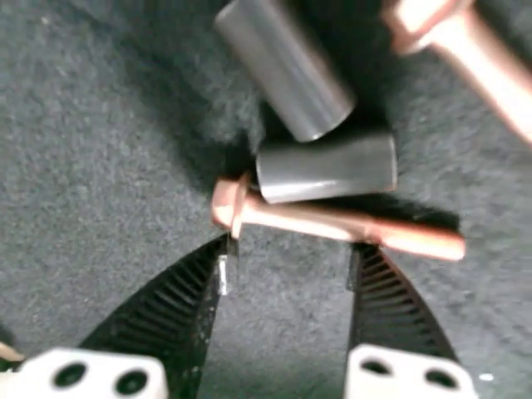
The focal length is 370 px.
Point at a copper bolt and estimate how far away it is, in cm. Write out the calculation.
Location: (332, 224)
Edge pixels: (211, 203), (438, 227)
Size in pixels = √((438 − 211)² + (227 − 203)²) = 228 px
Actual size ≈ 7.1 cm
Depth = focal length × actual size ÷ size in pixels = 370 × 7.1 ÷ 228 = 11.5 cm
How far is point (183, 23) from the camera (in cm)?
9.7
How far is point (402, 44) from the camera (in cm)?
8.7
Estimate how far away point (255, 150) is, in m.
0.113
